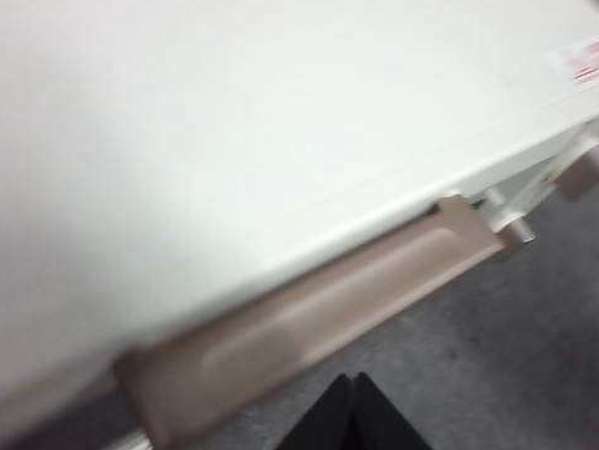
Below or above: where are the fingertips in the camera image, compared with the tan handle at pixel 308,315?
below
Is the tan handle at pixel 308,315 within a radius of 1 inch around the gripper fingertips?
nope
